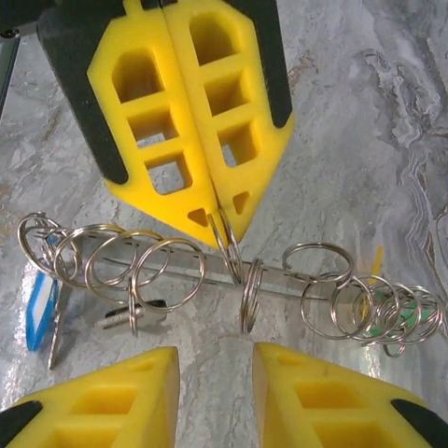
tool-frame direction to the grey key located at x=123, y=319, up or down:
down
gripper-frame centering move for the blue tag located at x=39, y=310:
left 8.1 cm, down 3.5 cm
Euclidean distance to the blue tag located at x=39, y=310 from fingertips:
11.0 cm
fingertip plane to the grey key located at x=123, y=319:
7.1 cm
